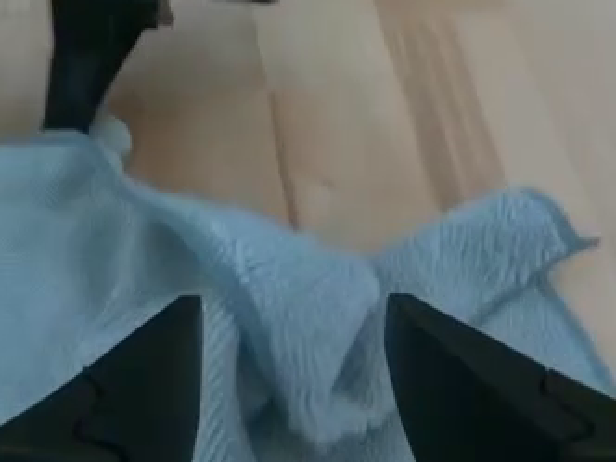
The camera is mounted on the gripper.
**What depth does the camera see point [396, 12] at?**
Depth: 9.3 inches.

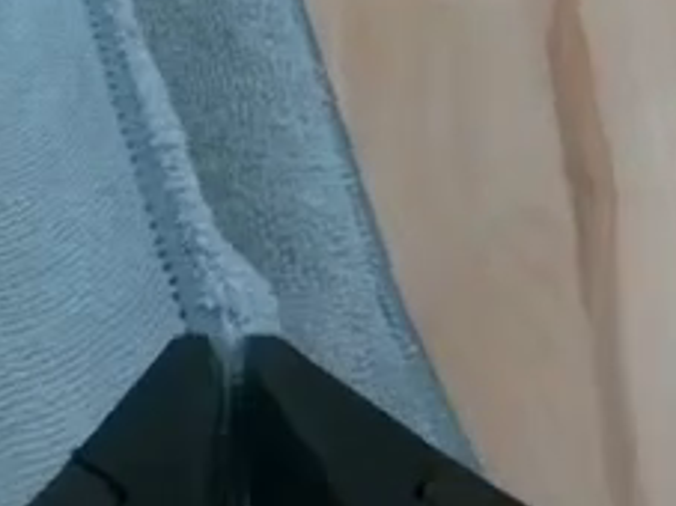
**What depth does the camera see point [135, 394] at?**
Depth: 3.4 inches.

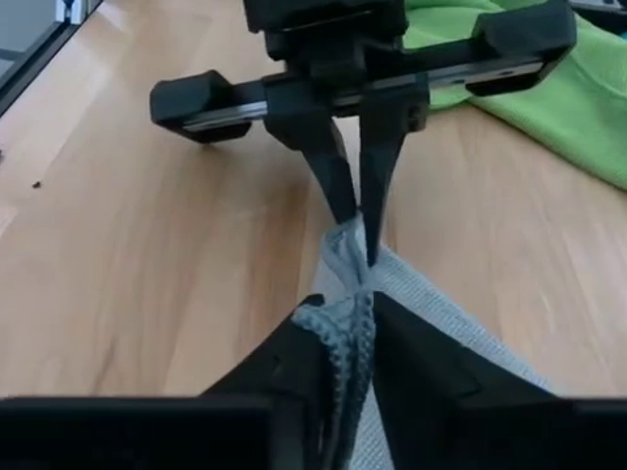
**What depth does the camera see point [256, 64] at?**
Depth: 11.9 inches.

